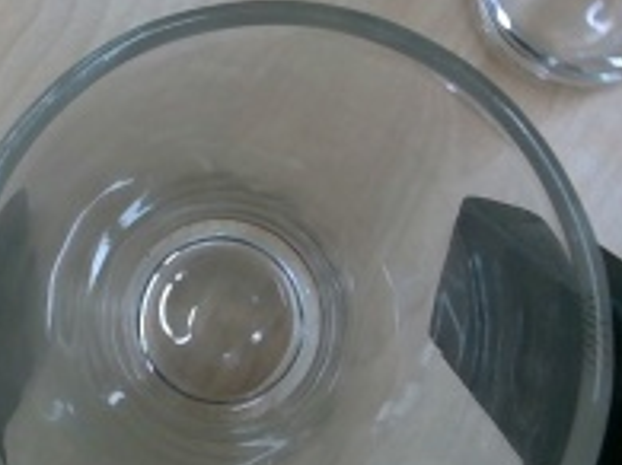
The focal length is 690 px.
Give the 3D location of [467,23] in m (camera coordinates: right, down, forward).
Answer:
(0.043, -0.059, 0.206)

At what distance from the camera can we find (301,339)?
0.179 meters

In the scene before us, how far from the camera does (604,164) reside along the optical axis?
20.5cm

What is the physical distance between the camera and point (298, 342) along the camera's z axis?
0.589 feet

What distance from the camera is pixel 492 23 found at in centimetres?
20.4

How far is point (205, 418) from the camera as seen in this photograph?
0.173 m

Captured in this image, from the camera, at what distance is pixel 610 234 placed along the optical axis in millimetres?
203

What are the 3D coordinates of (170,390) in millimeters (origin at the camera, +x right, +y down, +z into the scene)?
(-36, 41, 175)

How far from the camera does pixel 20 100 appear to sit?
0.614 feet

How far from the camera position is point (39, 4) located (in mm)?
191
